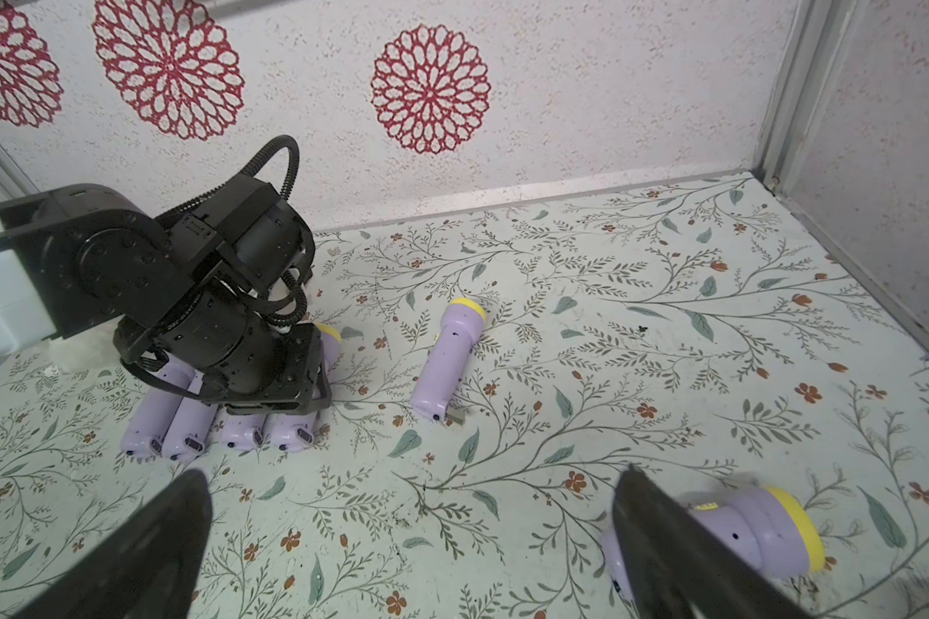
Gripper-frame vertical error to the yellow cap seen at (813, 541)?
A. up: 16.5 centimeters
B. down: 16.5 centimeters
B
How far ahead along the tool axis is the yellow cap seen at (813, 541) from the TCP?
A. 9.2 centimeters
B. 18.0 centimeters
A
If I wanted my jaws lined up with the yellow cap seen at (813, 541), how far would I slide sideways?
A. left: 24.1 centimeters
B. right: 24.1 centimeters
B
